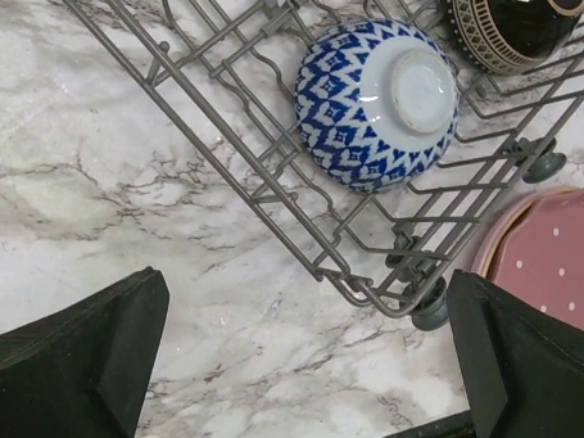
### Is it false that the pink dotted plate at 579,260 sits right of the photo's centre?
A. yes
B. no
B. no

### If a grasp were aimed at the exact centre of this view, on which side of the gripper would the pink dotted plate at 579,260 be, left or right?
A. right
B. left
A. right

